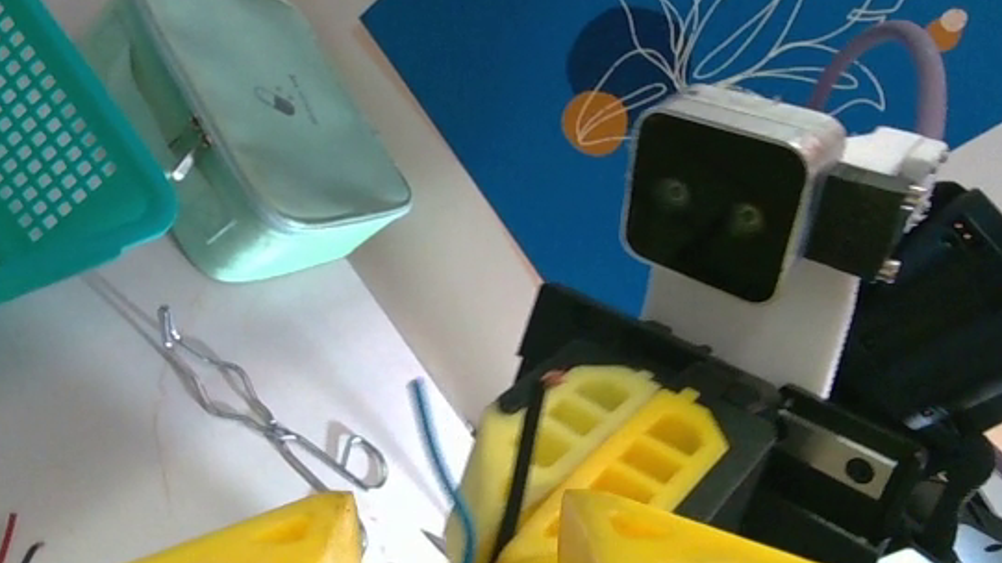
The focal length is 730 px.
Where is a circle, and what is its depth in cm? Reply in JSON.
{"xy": [597, 117], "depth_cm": 68.0}
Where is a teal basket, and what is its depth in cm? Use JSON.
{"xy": [25, 182], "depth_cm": 44.2}
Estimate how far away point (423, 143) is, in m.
0.748
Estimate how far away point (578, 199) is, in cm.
70.5
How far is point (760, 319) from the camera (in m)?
0.185
